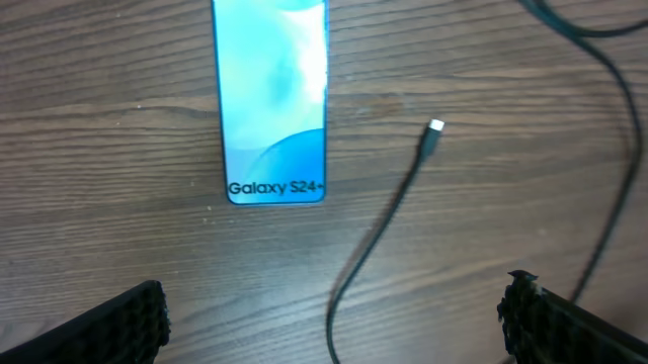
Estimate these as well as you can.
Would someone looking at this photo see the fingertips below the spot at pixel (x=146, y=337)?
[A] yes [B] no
[B] no
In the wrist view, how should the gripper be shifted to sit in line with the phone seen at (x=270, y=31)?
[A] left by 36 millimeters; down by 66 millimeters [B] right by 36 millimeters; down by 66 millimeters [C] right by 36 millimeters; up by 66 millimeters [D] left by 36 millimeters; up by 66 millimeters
[D] left by 36 millimeters; up by 66 millimeters
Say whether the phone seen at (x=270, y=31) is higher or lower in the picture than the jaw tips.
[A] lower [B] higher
[B] higher
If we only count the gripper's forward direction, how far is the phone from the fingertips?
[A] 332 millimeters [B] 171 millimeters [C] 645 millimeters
[B] 171 millimeters
